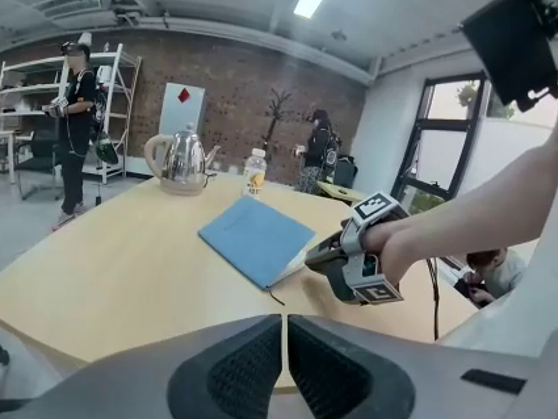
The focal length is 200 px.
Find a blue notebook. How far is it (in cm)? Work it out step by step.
Location: (254, 235)
Edge pixels: (233, 264), (277, 211)
Size in pixels = sqrt((277 - 233)^2 + (264 - 211)^2) = 69 px
True size: about 13.6 cm
Depth = focal length * true size / size in pixels = 200 * 13.6 / 69 = 39.4 cm
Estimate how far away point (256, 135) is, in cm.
311.5
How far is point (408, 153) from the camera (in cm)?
245.2
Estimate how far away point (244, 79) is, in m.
2.73
